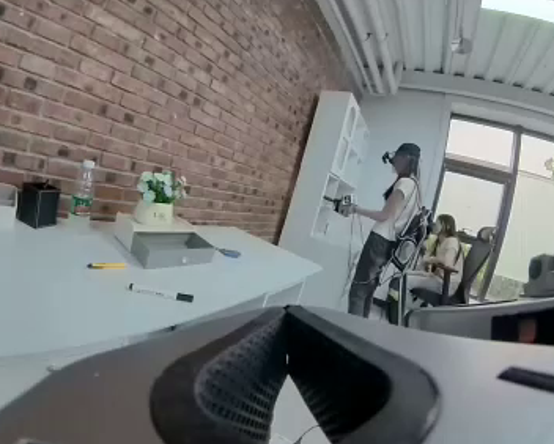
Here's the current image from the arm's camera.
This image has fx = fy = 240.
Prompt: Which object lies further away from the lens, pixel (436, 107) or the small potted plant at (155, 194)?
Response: Pixel (436, 107).

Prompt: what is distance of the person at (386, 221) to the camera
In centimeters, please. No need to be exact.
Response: Approx. 145 cm.

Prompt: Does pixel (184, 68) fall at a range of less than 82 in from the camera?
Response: Yes.

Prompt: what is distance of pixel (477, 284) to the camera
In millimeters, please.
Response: Approx. 2327 mm.

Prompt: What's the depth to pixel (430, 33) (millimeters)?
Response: Approx. 1652 mm.

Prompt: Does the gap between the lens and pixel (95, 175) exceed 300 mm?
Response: Yes.

